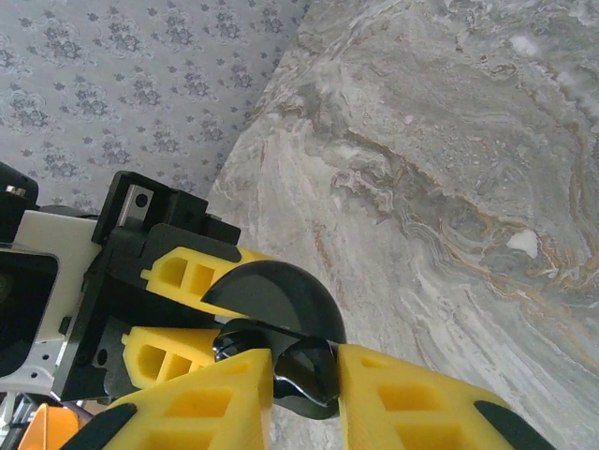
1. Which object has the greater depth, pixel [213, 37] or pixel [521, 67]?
pixel [213, 37]
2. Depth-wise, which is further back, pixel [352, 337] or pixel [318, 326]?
pixel [352, 337]
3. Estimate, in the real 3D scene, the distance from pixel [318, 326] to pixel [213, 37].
about 26.4 inches
